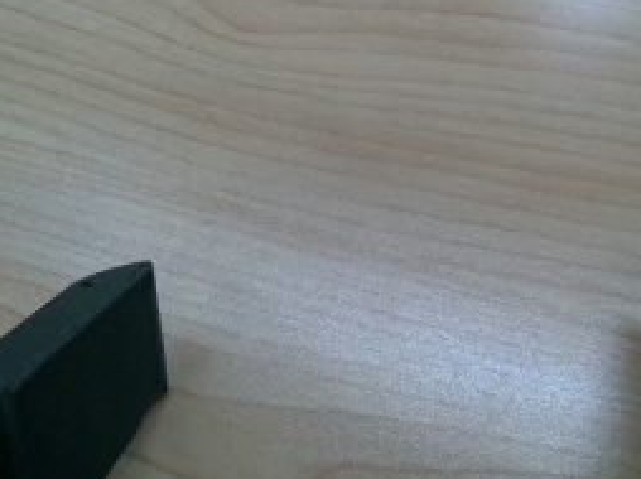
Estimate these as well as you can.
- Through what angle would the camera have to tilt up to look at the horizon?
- 61°
